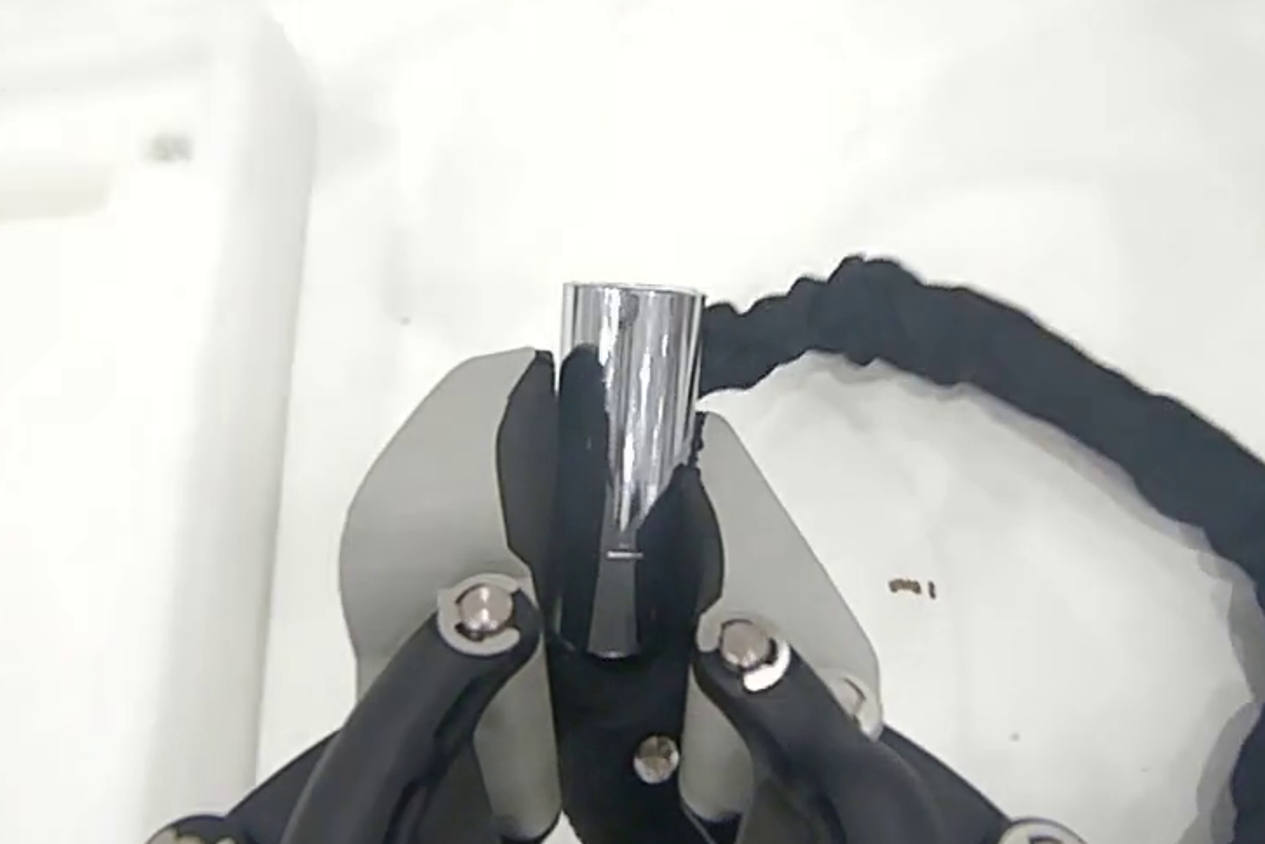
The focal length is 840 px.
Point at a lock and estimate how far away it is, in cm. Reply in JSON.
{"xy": [626, 393], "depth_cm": 10.6}
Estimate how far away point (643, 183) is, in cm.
28.1
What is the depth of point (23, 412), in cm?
22.8
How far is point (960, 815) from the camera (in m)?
0.08
